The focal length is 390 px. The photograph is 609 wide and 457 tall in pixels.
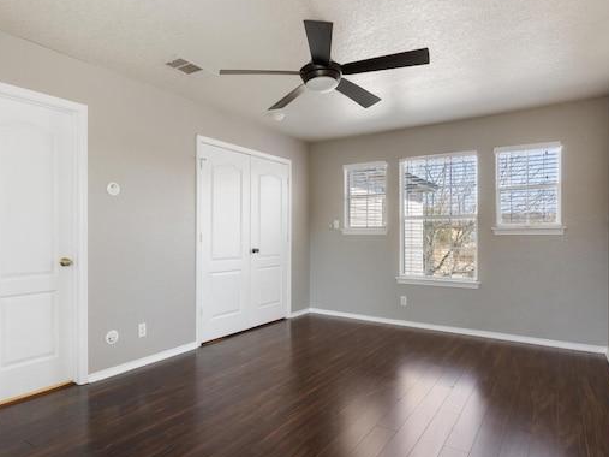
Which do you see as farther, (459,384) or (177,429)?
(459,384)

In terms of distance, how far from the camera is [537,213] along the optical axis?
4586 millimetres

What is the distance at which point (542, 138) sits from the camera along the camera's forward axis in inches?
179

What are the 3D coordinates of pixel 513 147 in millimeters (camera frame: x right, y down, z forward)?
(2403, -933, 4674)

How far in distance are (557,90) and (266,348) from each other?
13.0ft

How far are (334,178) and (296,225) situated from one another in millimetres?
926

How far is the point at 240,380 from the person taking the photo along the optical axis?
3267mm

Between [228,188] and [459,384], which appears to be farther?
[228,188]

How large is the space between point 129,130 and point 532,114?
4341mm

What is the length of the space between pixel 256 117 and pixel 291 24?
2203 mm

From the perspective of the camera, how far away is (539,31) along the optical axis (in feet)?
9.41

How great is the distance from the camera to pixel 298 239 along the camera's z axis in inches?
234

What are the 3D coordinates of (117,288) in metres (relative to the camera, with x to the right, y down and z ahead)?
(-1.70, 0.54, 3.39)

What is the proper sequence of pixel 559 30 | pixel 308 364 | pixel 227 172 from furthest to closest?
1. pixel 227 172
2. pixel 308 364
3. pixel 559 30

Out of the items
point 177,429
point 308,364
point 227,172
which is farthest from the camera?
point 227,172

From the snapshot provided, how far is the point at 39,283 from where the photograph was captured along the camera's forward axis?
2917mm

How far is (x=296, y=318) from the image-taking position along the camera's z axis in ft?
18.9

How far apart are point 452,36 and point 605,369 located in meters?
3.24

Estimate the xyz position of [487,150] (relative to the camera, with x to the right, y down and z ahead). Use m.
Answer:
(2.18, -0.93, 4.84)

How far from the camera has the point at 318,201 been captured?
20.1 ft

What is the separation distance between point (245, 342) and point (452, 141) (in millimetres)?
3564

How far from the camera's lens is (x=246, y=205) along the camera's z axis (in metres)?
4.95

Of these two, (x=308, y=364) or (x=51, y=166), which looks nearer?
(x=51, y=166)
